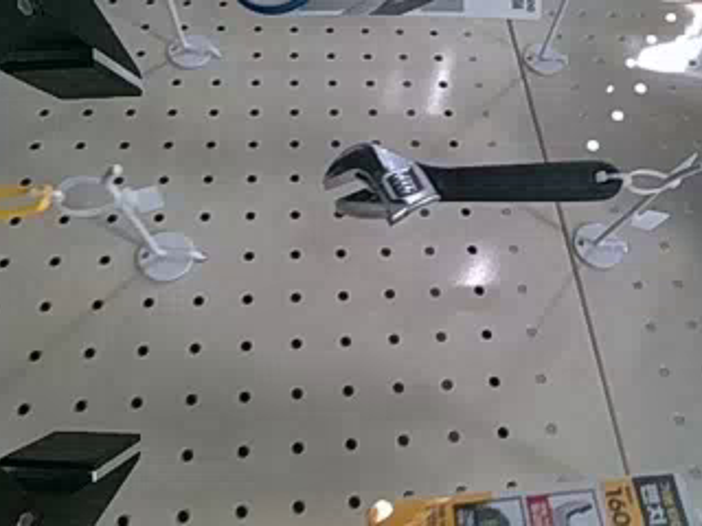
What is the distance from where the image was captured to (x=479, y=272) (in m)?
0.306

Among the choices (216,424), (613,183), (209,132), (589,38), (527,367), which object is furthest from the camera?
(589,38)

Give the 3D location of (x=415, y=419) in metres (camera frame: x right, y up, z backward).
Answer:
(0.037, -0.089, -0.267)

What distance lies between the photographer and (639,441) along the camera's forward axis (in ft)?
0.880

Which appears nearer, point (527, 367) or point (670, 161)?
point (527, 367)

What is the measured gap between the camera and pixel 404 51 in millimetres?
385

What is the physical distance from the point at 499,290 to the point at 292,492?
0.171 meters

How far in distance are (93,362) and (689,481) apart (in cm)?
34.6

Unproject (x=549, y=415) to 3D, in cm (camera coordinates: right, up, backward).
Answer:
(11.6, -9.0, -27.2)

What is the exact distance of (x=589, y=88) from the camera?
380 millimetres

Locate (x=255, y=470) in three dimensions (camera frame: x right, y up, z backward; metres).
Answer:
(-0.050, -0.110, -0.252)

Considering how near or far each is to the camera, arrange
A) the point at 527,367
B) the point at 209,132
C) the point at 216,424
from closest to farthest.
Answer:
the point at 216,424, the point at 527,367, the point at 209,132

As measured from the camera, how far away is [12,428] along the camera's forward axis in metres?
0.254

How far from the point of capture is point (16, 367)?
0.267 metres

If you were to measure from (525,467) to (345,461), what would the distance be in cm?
10.1

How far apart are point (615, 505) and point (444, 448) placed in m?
0.094

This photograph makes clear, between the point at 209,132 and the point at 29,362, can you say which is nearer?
the point at 29,362

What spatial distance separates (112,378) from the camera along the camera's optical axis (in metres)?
0.267

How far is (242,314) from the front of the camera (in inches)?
11.28

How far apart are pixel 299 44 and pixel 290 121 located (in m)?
0.079

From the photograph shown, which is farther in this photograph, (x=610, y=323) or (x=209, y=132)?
(x=209, y=132)

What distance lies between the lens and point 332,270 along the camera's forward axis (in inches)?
11.86

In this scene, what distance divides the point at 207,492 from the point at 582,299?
0.251m
